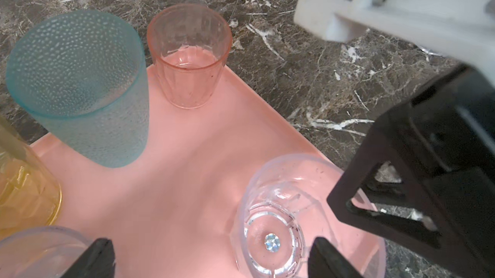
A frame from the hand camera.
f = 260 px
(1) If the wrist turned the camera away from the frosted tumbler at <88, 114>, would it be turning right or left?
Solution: right
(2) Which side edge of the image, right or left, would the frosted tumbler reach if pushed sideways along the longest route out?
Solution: right
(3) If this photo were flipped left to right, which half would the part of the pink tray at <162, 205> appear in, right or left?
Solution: right
